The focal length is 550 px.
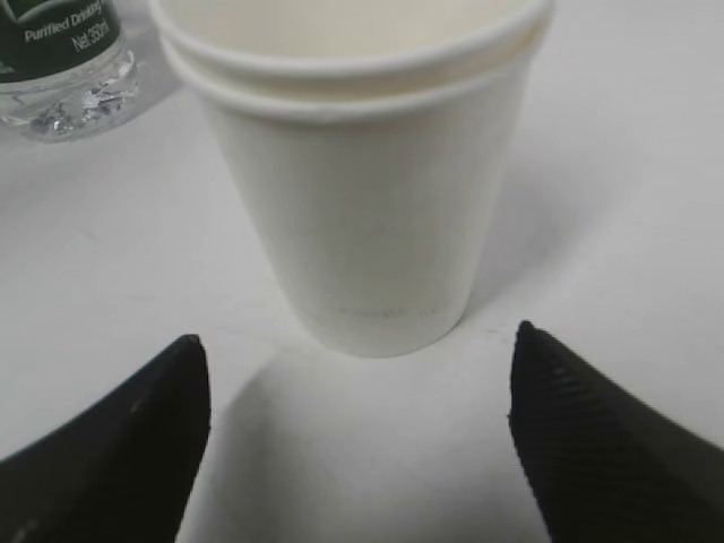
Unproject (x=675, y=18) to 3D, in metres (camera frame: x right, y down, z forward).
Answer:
(0.145, -0.108, 0.261)

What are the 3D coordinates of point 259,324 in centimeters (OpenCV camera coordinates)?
(-2.9, 2.0, 15.5)

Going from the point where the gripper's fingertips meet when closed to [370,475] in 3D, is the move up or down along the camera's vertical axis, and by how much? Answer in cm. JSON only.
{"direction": "down", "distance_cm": 2.4}

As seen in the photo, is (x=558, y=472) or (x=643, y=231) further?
(x=643, y=231)

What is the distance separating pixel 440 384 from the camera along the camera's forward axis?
13.8cm

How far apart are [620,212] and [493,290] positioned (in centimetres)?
5.3

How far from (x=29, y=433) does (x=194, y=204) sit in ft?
0.28

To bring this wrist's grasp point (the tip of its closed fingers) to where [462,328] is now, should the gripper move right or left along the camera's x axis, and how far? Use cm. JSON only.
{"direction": "right", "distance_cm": 2.7}

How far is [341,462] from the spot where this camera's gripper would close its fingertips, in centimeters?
2.3

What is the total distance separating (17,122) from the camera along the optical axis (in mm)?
221

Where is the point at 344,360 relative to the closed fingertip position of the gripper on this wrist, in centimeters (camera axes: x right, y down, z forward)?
(-0.4, 0.3, 2.3)

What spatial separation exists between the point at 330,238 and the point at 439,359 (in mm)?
55

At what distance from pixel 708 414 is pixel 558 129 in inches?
4.52

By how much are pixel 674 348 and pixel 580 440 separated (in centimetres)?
6.9

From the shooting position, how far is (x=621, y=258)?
16.2cm

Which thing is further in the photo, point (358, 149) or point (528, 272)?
point (528, 272)

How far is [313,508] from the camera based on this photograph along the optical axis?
11.9 cm

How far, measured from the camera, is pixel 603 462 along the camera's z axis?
0.08m

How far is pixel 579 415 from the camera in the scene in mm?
88

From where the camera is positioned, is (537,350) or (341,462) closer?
(537,350)

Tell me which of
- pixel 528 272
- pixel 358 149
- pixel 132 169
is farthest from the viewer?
pixel 132 169

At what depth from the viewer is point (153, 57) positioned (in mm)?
272

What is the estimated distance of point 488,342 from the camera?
0.14 m

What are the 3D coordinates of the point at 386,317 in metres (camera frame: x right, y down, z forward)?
(0.005, 0.015, 0.128)

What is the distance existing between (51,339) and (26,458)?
92 millimetres

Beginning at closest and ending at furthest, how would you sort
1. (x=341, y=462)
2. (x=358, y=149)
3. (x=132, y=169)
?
(x=358, y=149), (x=341, y=462), (x=132, y=169)

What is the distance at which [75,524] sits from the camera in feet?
0.22
